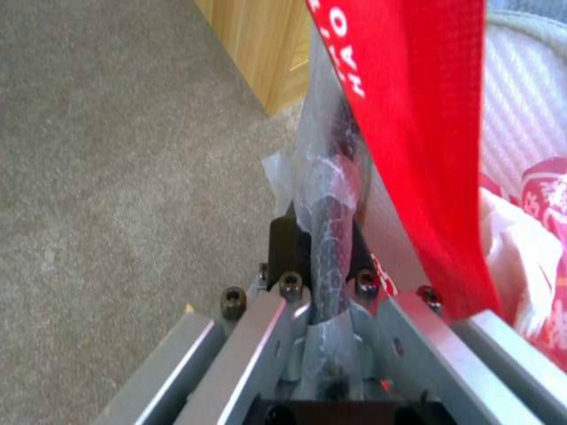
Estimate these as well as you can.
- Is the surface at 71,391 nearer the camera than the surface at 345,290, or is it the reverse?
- Looks like the surface at 345,290.
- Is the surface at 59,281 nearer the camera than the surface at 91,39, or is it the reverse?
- Looks like the surface at 59,281.
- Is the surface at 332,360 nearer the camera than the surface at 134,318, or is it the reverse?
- Looks like the surface at 332,360.
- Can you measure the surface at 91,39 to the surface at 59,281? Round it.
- That's roughly 13in.
